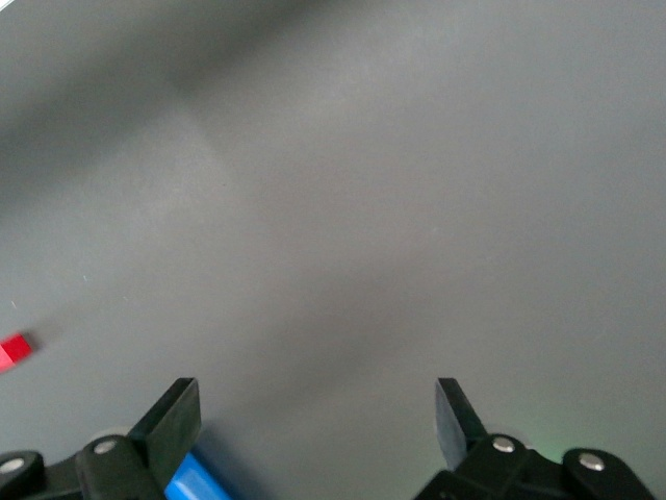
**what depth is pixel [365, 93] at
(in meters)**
About 0.505 m

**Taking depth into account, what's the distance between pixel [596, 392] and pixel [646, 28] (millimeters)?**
About 488 mm

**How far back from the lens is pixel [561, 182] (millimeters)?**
About 523 mm

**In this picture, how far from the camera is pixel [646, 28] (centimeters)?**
About 47.6 cm

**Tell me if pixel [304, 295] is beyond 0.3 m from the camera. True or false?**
True

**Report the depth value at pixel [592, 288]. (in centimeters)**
About 55.6 cm

